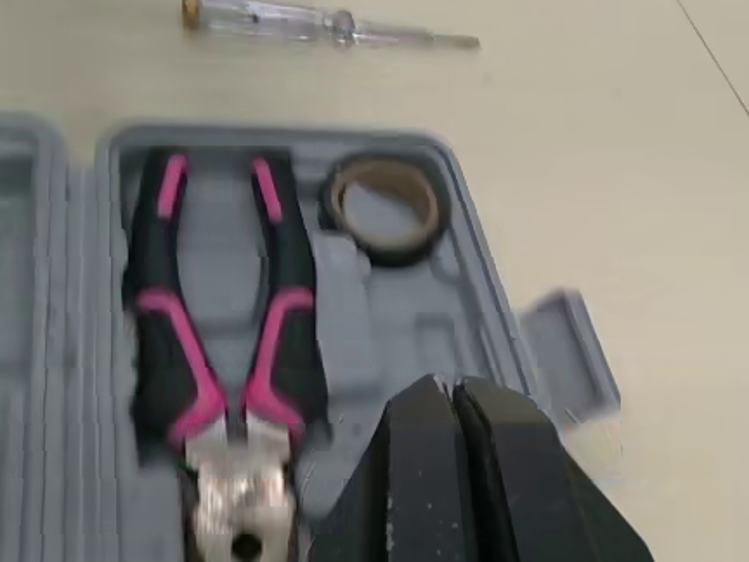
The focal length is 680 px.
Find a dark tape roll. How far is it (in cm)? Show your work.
Pixel: (396, 179)
Endpoints: (335, 168), (434, 244)
Size in the image = sqrt((434 - 335)**2 + (244 - 168)**2) = 125 px
Physical size ~ 4.3 cm
Distance = focal length * physical size / size in the image = 680 * 4.3 / 125 = 23.4 cm
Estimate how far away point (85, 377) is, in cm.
17.2
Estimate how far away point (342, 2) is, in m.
0.301
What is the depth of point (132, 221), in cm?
21.0
